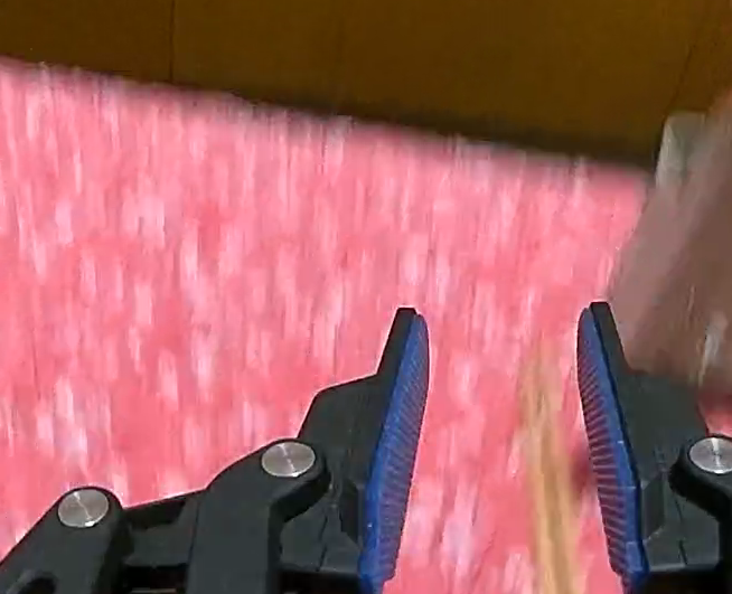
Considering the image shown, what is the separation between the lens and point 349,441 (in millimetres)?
94

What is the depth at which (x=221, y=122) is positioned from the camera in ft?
1.347

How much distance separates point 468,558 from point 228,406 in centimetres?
10.9

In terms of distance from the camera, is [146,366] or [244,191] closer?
[146,366]

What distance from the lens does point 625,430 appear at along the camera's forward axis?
8.7 cm

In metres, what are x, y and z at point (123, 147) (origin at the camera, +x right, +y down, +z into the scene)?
(-0.144, -0.081, 0.382)

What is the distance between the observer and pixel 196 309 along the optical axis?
31.0cm

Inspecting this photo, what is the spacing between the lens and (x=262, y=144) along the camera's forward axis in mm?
399

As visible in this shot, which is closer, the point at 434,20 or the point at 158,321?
the point at 158,321

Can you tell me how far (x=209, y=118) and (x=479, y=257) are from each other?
0.615ft

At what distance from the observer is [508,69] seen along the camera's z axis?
138.5cm

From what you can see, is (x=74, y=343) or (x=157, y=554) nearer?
(x=157, y=554)

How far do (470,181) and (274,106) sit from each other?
1192 mm

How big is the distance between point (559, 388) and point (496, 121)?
1.274m

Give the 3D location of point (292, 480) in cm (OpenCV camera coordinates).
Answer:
(-1.0, 2.3, 8.3)

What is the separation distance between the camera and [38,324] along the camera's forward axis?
28.8 centimetres

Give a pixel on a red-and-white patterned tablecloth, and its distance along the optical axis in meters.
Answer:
[62, 277], 0.310 meters

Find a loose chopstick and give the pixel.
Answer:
(560,546)

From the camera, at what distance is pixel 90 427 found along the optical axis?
259 millimetres
